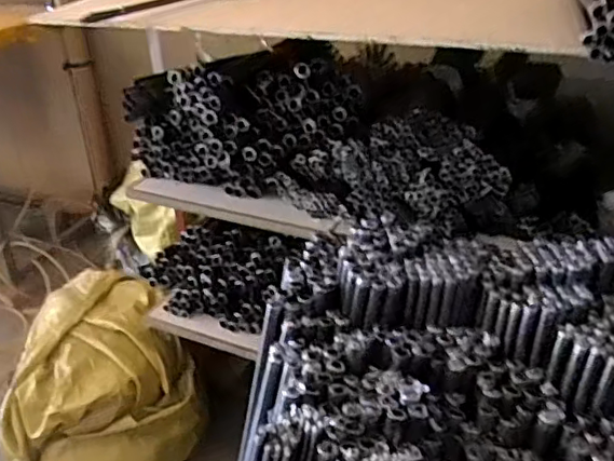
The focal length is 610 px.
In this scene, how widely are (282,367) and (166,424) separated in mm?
767

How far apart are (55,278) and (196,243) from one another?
111.4cm

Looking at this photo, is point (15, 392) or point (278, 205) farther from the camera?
point (15, 392)

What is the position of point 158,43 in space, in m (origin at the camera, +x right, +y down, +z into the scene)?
(-0.311, -0.387, 1.256)

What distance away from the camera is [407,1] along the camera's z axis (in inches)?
69.74

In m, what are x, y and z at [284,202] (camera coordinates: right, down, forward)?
(-0.045, -0.052, 1.148)

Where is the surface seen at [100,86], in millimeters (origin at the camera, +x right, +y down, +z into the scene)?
(-796, -553, 2301)

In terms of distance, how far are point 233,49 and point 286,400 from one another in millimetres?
835

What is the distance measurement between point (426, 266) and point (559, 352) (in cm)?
20.8

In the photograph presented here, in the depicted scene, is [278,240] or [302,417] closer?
[302,417]

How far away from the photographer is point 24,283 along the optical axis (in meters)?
2.113

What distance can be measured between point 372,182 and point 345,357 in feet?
1.070

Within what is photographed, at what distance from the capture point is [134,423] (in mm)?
1449

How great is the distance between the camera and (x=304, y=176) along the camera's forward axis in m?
1.119

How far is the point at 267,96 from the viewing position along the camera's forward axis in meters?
1.101

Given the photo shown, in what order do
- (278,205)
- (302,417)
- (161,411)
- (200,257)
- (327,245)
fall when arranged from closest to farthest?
(302,417) → (327,245) → (278,205) → (200,257) → (161,411)

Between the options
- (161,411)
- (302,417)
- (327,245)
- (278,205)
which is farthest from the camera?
(161,411)

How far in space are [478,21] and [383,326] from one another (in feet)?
3.856

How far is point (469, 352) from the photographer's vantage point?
2.843 feet

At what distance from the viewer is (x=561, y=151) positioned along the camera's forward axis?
47.29 inches

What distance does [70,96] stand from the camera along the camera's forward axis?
7.560ft

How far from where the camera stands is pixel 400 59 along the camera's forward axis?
1550 mm

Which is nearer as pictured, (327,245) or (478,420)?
(478,420)
